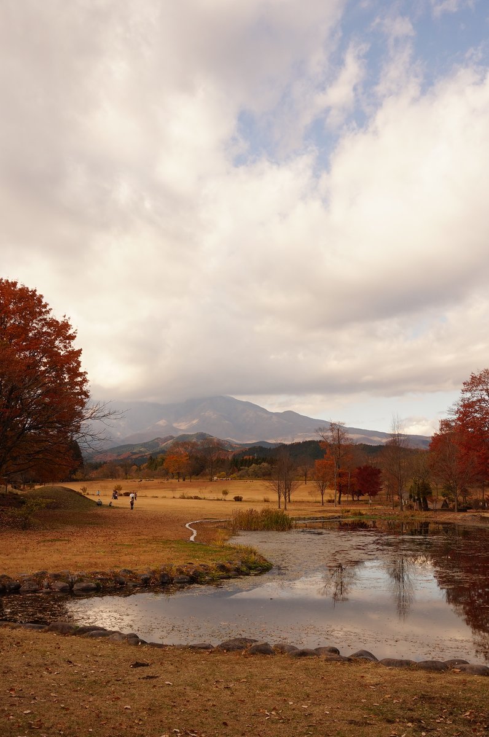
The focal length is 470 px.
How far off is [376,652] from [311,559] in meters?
13.6

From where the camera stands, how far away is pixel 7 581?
15875 millimetres

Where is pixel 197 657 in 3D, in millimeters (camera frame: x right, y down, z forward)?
(-963, 5921, 9680)

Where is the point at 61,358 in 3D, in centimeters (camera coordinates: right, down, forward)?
(-1291, -67, 3338)

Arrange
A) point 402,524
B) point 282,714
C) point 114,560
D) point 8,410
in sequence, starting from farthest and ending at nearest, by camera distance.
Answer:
point 402,524 → point 8,410 → point 114,560 → point 282,714

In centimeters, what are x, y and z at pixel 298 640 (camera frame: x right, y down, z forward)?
(133, 677, 1173)

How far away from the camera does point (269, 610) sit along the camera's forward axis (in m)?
14.7

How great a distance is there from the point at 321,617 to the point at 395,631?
85.9 inches

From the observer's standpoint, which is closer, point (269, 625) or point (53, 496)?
point (269, 625)

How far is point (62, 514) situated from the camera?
37750mm

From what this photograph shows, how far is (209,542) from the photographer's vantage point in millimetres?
27734

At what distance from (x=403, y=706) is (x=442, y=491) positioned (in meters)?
63.5

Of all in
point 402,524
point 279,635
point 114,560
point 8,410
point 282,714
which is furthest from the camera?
point 402,524

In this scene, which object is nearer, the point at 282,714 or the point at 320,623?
the point at 282,714

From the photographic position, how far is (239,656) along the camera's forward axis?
993 centimetres

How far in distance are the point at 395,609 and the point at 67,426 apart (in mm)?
22866

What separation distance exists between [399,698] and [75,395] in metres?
29.5

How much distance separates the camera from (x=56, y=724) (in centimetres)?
602

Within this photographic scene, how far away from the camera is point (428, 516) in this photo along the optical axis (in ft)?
164

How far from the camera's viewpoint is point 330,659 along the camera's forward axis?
975cm

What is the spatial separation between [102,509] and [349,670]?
41.8m

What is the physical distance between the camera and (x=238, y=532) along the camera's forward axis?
3559 cm

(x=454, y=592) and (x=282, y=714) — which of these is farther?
(x=454, y=592)
